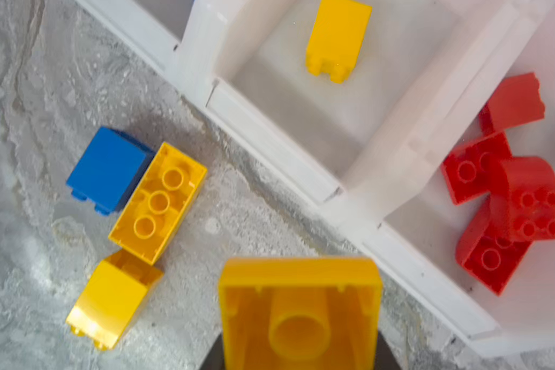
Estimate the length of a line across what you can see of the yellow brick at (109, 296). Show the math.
True size: about 3.2 cm
Opposite edges: (88, 282), (135, 314)
Apparent size = sqrt((135 - 88)^2 + (314 - 282)^2) = 57 px
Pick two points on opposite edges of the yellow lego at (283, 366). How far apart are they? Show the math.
True size: about 3.1 cm
Opposite edges: (225, 366), (373, 366)
Apparent size = 373 - 225 = 148 px
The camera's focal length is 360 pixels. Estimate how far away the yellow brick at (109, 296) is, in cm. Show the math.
Depth = focal length * true size / apparent size = 360 * 3.2 / 57 = 20.2 cm
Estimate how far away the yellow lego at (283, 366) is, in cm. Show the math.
Depth = focal length * true size / apparent size = 360 * 3.1 / 148 = 7.5 cm
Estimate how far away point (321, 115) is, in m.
0.254
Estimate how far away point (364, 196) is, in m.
0.196
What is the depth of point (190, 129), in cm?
25.0
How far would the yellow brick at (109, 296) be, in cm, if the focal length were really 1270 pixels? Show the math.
Depth = focal length * true size / apparent size = 1270 * 3.2 / 57 = 71.3 cm
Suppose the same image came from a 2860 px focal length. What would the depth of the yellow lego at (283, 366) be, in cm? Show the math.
Depth = focal length * true size / apparent size = 2860 * 3.1 / 148 = 59.9 cm
